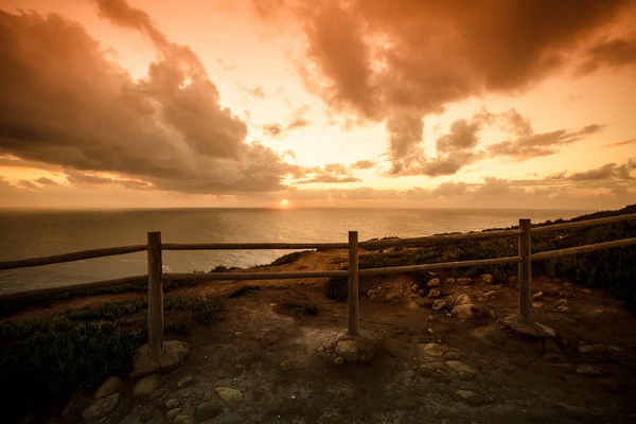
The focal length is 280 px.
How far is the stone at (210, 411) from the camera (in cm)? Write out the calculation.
Endpoints: (195, 415), (221, 405)
Physical size: about 35.9 cm
Size in pixels = sqrt((221 - 195)^2 + (415 - 405)^2) = 28 px
Distance from the camera = focal length * physical size / size in pixels = 280 * 35.9 / 28 = 359.0 cm
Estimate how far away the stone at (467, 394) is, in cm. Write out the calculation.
Endpoints: (456, 392), (476, 395)
Physical size: about 26.6 cm
Size in pixels = sqrt((476 - 456)^2 + (395 - 392)^2) = 20 px
Distance from the camera = focal length * physical size / size in pixels = 280 * 26.6 / 20 = 372.4 cm
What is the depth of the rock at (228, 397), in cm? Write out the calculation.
Endpoints: (214, 391), (242, 399)
Physical size: about 39.1 cm
Size in pixels = sqrt((242 - 214)^2 + (399 - 391)^2) = 29 px
Distance from the camera = focal length * physical size / size in pixels = 280 * 39.1 / 29 = 377.5 cm
